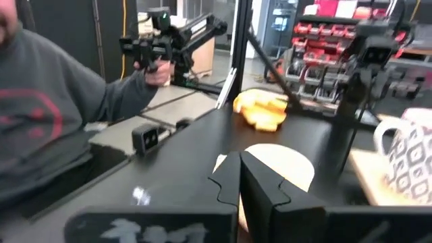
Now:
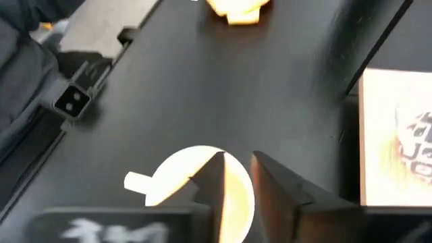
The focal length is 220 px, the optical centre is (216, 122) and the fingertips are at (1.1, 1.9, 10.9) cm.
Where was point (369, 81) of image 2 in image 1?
[357, 156]
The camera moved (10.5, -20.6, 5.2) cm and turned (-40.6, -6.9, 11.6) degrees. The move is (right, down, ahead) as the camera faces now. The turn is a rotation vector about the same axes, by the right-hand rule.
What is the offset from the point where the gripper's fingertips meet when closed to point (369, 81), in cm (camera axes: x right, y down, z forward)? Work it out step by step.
Match in image 1: (357, 156)
Lens distortion: small
Corrected for the turn = (357, 156) rotated by (40.6, 6.9, -11.6) degrees = (425, -67)
Disparity in y = -67 - 81 = -148 px
Pixels from centre = -67 - 122 = -189 px
Depth = (focal length × move down - pixels from centre × move ahead) / disparity = (220 × (-20.6) - (-189) × 5.2) / (-148) = (-4532 - (-982.8)) / (-148) = -3549.2 / (-148) = 24.0 cm
Right of the camera ≈ 16.9 cm
Down from the camera ≈ -4.6 cm
Offset = (right, down, depth) - fingertips = (16.9, -4.6, 24.0) - (1.1, 1.9, 10.9) = (15.8, -6.5, 13.1) cm
Between the fingers? no
